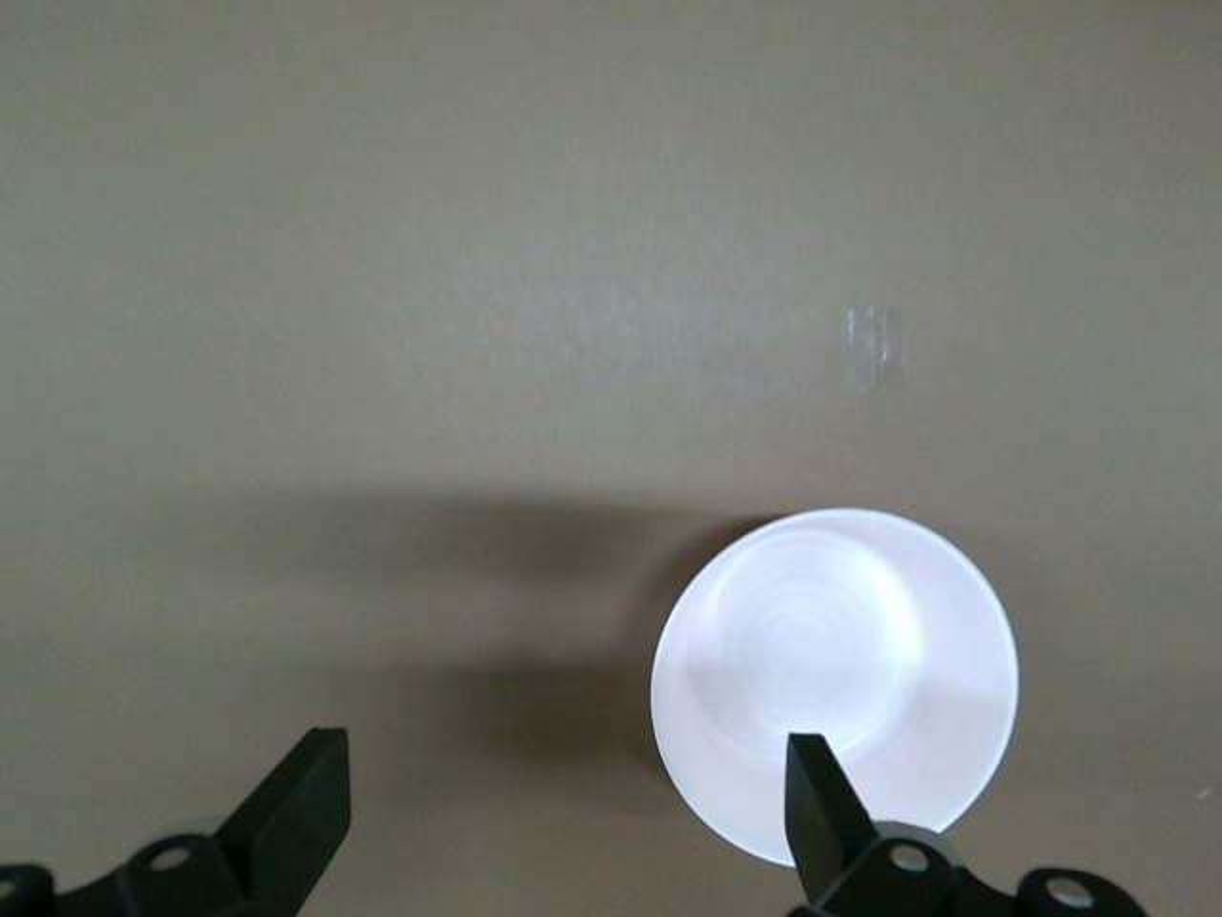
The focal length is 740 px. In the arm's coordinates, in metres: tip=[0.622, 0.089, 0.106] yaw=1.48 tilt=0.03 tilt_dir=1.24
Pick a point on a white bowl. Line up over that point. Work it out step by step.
White bowl: at (846, 625)
Going straight down, the gripper lands at: (581, 609)
Error right in the picture ≈ 0.098 m
Error up in the picture ≈ -0.009 m
Picture right, in the arm's axes = (cos(yaw), sin(yaw)) = (cos(1.48), sin(1.48)) = (0.091, 0.996)
Picture up, in the arm's axes = (-sin(yaw), cos(yaw)) = (-0.996, 0.091)
Move = error right * picture right + error up * picture up = 0.098 * (0.091, 0.996) + (-0.009) * (-0.996, 0.091) = (0.018, 0.097) m
New position = tip + move = (0.622, 0.089) + (0.018, 0.097) = (0.640, 0.186) m
Distance to move = sqrt(0.018^2 + 0.097^2) = 0.099 m
Lined up already (within 0.02 m)? 0.099 >= 0.02, so no
